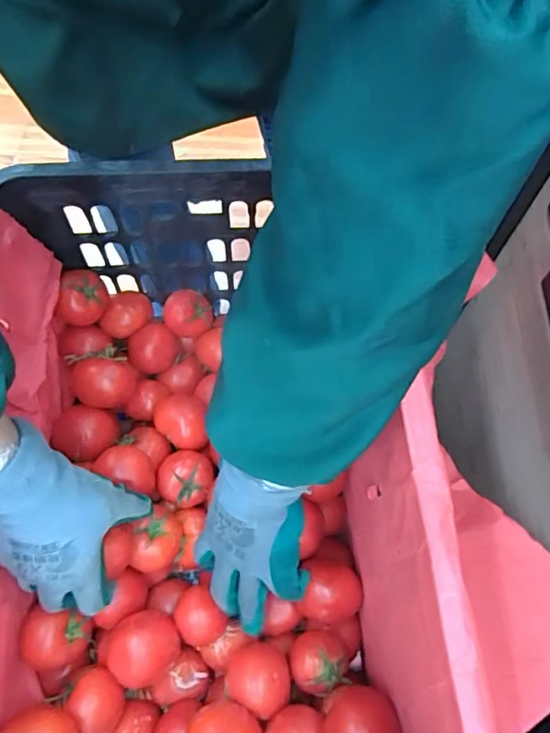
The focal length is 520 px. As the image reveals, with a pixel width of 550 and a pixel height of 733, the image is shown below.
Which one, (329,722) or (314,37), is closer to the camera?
(314,37)

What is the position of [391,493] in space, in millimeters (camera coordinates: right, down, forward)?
(84, 92, 376)

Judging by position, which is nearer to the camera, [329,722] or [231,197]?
[329,722]

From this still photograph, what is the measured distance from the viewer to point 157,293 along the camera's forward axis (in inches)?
23.08

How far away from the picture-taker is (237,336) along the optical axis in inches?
11.88

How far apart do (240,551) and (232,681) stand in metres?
0.112

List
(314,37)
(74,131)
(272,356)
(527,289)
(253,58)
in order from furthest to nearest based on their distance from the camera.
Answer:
(253,58), (74,131), (527,289), (272,356), (314,37)

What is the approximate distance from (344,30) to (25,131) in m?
1.219

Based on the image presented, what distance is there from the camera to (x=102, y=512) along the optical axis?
38.6 cm

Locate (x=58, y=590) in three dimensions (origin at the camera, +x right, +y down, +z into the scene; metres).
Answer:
(-0.161, 0.167, 0.388)

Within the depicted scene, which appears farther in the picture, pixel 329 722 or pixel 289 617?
pixel 289 617

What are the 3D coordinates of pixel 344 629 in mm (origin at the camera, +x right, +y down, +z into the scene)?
(64, 241, 478)

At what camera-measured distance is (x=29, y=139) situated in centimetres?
117.6

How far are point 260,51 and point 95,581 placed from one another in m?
0.529

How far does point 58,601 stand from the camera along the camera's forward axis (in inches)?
15.82

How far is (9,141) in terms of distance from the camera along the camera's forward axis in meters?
1.147

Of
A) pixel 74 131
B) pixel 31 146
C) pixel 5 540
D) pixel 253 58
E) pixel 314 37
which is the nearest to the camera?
pixel 314 37

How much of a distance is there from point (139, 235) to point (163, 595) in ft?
1.146

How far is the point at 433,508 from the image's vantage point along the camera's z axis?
0.327 m

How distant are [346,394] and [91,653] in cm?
35.4

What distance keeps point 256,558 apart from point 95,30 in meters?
0.463

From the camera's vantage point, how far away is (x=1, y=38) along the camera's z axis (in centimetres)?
45.7

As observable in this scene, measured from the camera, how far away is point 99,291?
1.765 ft
